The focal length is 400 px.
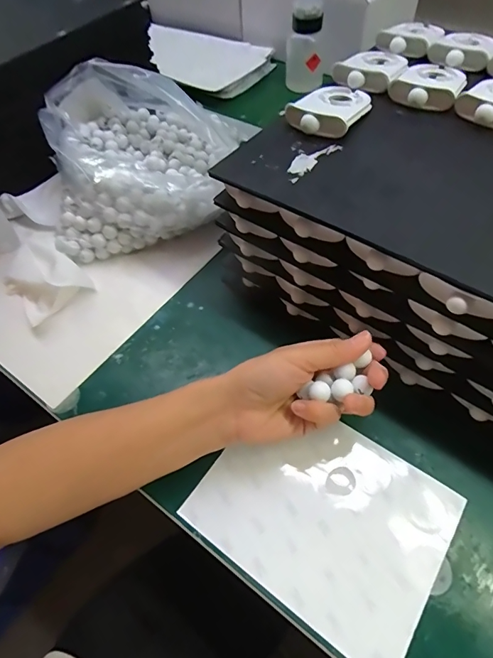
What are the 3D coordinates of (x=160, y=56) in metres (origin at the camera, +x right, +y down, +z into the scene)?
(-0.128, -0.409, 0.607)

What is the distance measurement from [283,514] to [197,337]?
0.176 metres

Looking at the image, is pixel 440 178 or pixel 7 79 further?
pixel 7 79

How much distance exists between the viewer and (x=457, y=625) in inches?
10.38

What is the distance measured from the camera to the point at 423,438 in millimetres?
332

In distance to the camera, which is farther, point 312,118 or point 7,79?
point 7,79

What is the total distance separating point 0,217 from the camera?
17.62 inches

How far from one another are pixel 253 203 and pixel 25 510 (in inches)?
11.30

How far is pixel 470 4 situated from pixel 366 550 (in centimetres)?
160.2

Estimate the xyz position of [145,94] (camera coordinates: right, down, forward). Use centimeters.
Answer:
(-12.3, -28.6, 49.4)

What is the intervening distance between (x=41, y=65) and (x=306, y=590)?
0.570 metres

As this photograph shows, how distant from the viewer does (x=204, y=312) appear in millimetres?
419

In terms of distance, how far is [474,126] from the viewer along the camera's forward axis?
355 millimetres

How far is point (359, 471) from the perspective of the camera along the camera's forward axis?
1.058ft

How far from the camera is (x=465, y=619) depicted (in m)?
0.266

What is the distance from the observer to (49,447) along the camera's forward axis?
0.296m

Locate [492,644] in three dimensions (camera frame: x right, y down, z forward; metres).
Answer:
(0.157, 0.201, 0.258)

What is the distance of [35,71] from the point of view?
1.465 ft

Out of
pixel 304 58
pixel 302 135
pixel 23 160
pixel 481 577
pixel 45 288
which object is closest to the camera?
pixel 481 577

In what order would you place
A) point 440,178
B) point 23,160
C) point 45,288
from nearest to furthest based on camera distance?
point 440,178 < point 45,288 < point 23,160

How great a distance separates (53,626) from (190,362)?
32.4 cm

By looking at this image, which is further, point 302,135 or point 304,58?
point 304,58

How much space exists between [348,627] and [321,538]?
0.054 metres
